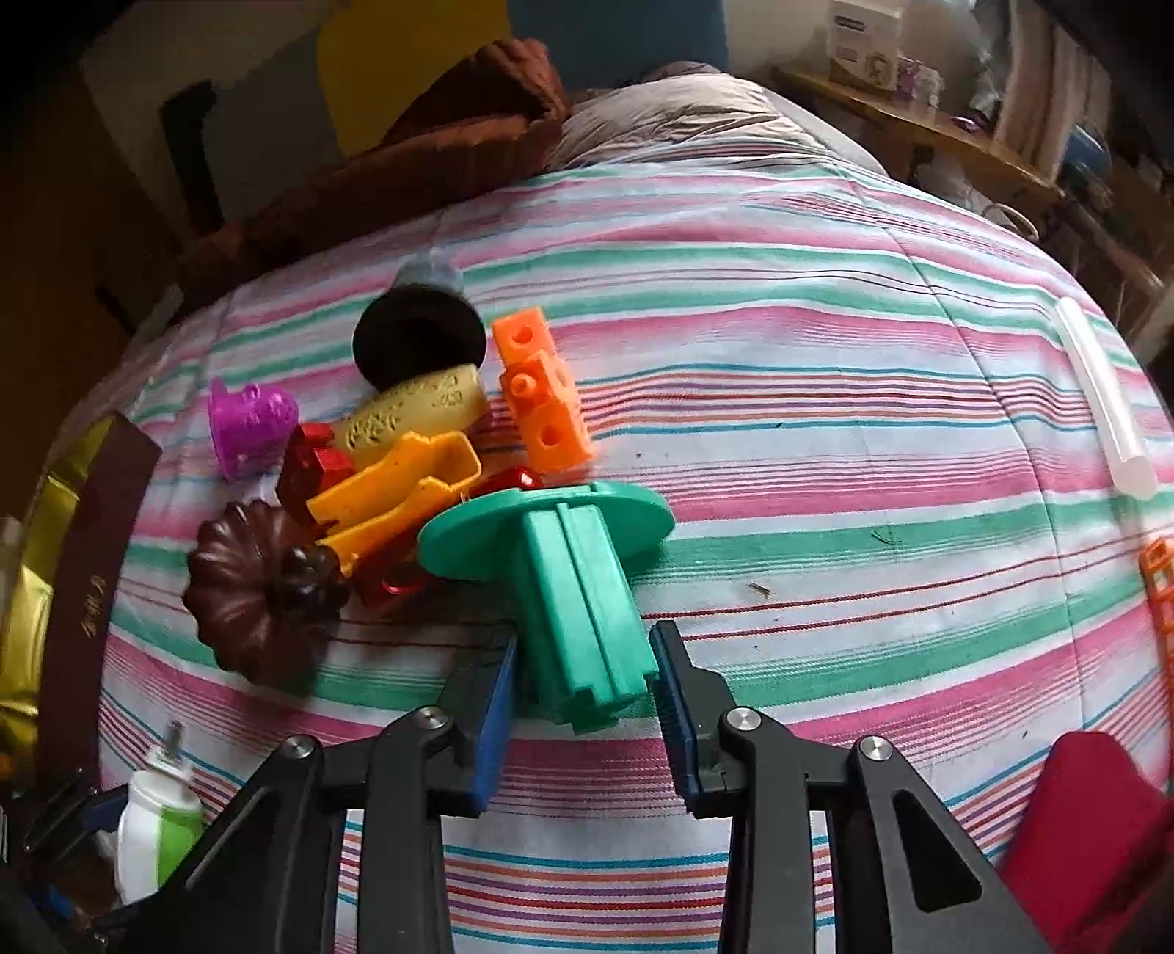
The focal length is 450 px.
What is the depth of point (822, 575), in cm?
13.5
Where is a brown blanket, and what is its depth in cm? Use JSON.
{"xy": [446, 137], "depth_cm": 24.1}
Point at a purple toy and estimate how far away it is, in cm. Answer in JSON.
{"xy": [250, 425], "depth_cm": 17.4}
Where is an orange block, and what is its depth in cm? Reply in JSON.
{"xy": [519, 336], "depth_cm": 15.5}
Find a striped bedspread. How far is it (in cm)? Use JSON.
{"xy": [821, 356], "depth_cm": 17.6}
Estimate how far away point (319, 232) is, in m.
0.291
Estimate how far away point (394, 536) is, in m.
0.137
